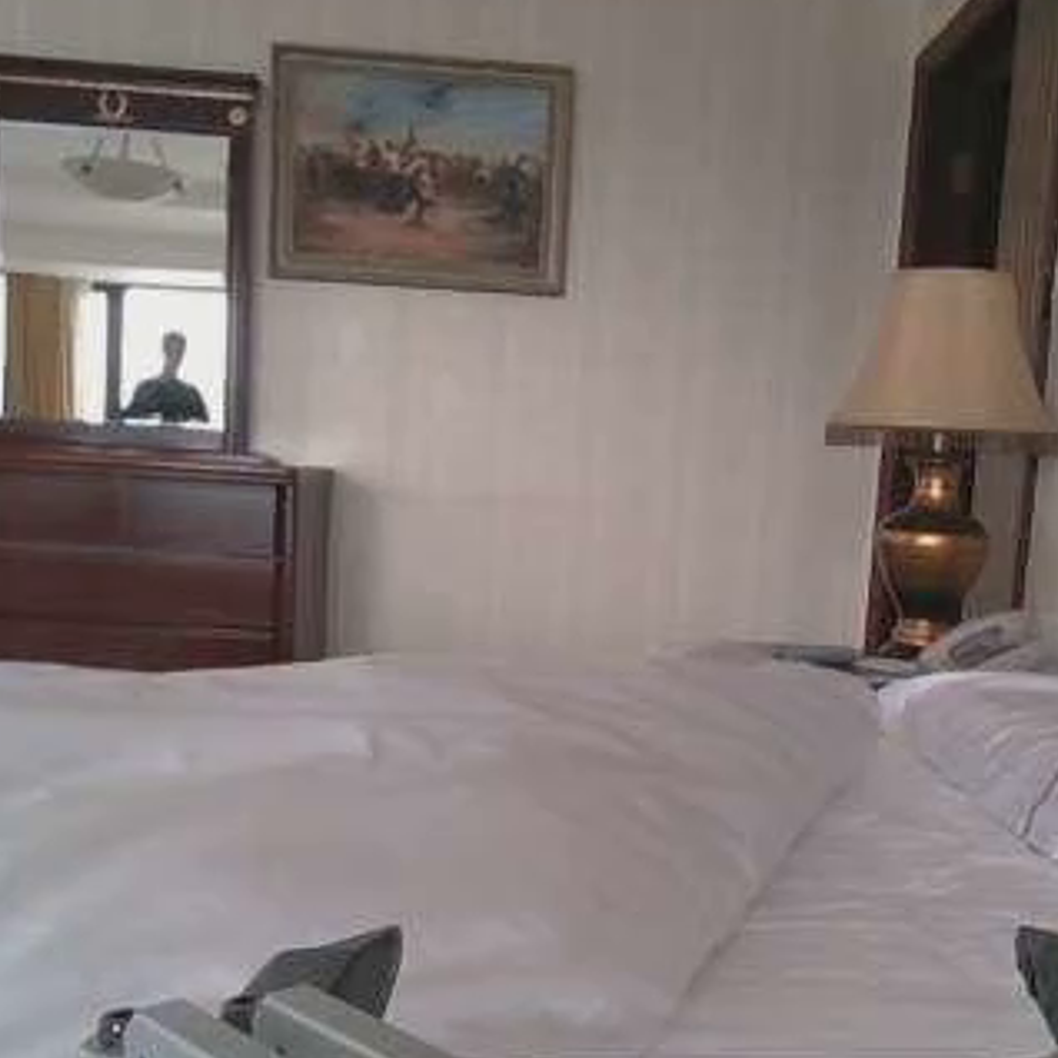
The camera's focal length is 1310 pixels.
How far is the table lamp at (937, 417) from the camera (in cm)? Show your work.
Actual size ≈ 59.1 cm
Endpoints: (901, 270), (977, 577)
Size in the image = √((977 − 901)² + (577 − 270)²) = 316 px
Distance from the camera = focal length × actual size / size in the image = 1310 × 59.1 / 316 = 245.0 cm
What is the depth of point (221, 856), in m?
0.579
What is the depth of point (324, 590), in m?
3.612
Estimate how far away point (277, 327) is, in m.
3.596
